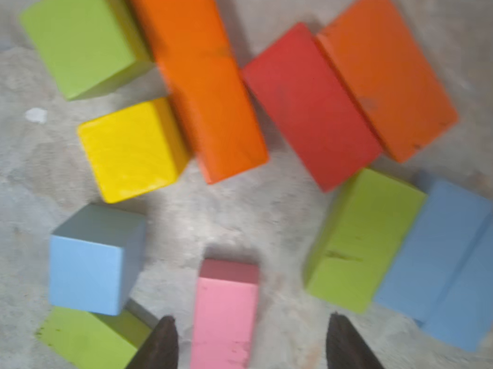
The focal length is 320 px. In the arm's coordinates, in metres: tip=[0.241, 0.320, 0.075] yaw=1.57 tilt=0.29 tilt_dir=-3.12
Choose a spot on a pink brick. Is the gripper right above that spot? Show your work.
Pink brick: at (223, 326)
Going straight down, the gripper lands at: (256, 234)
Offset right in the picture ≈ -0.015 m
Offset up in the picture ≈ -0.038 m
Picture right, in the arm's axes = (cos(yaw), sin(yaw)) = (cos(1.57), sin(1.57)) = (0.001, 1.000)
Picture up, in the arm's axes = (-sin(yaw), cos(yaw)) = (-1.000, 0.001)
Move = offset right · picture right + offset up · picture up = -0.015 · (0.001, 1.000) + (-0.038) · (-1.000, 0.001) = (0.038, -0.015) m
Goal = tip + move = (0.241, 0.320) + (0.038, -0.015) = (0.279, 0.305) m
Distance to move = √(0.038² + (-0.015)²) = 0.041 m
Lined up (within 0.02 m)? 0.041 ≥ 0.02, so no
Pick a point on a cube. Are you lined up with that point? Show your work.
Cube: at (94, 261)
Going straight down, the gripper lands at: (256, 234)
Offset right in the picture ≈ -0.065 m
Offset up in the picture ≈ 0.001 m
Picture right, in the arm's axes = (cos(yaw), sin(yaw)) = (cos(1.57), sin(1.57)) = (0.001, 1.000)
Picture up, in the arm's axes = (-sin(yaw), cos(yaw)) = (-1.000, 0.001)
Move = offset right · picture right + offset up · picture up = -0.065 · (0.001, 1.000) + 0.001 · (-1.000, 0.001) = (-0.001, -0.065) m
Goal = tip + move = (0.241, 0.320) + (-0.001, -0.065) = (0.240, 0.255) m
Distance to move = √((-0.001)² + (-0.065)²) = 0.065 m
Lined up (within 0.02 m)? 0.065 ≥ 0.02, so no
